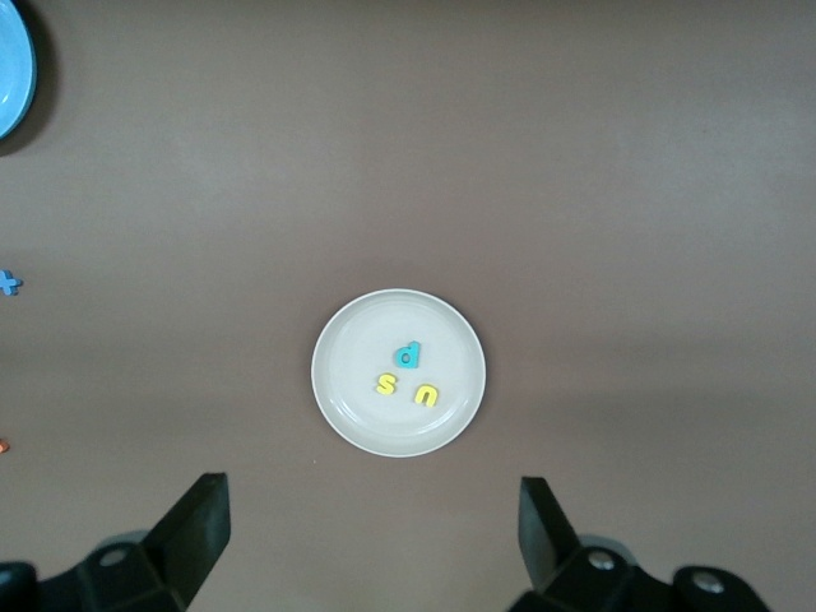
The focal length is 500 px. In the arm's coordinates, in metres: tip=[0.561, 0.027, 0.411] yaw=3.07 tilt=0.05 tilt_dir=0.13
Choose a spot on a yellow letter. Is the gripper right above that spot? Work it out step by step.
Yellow letter: pixel (426, 394)
Going straight down, the gripper lands at: (417, 315)
Gap right in the image ≈ 0.011 m
Gap up in the image ≈ -0.094 m
Image right, in the arm's axes = (cos(yaw), sin(yaw)) = (cos(3.07), sin(3.07)) = (-0.997, 0.072)
Image up, in the arm's axes = (-sin(yaw), cos(yaw)) = (-0.072, -0.997)
Move = gap right * image right + gap up * image up = 0.011 * (-0.997, 0.072) + (-0.094) * (-0.072, -0.997) = (-0.004, 0.095) m
New position = tip + move = (0.561, 0.027) + (-0.004, 0.095) = (0.557, 0.122) m
Length of the move = sqrt((-0.004)^2 + 0.095^2) = 0.095 m
Lined up (within 0.02 m)? 0.095 >= 0.02, so no
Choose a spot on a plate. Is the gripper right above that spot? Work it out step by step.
Plate: pixel (398, 362)
Going straight down, the gripper lands at: (417, 315)
Gap right in the image ≈ -0.022 m
Gap up in the image ≈ -0.056 m
Image right, in the arm's axes = (cos(yaw), sin(yaw)) = (cos(3.07), sin(3.07)) = (-0.997, 0.072)
Image up, in the arm's axes = (-sin(yaw), cos(yaw)) = (-0.072, -0.997)
Move = gap right * image right + gap up * image up = -0.022 * (-0.997, 0.072) + (-0.056) * (-0.072, -0.997) = (0.026, 0.054) m
New position = tip + move = (0.561, 0.027) + (0.026, 0.054) = (0.587, 0.081) m
Length of the move = sqrt(0.026^2 + 0.054^2) = 0.060 m
Lined up (within 0.02 m)? 0.060 >= 0.02, so no
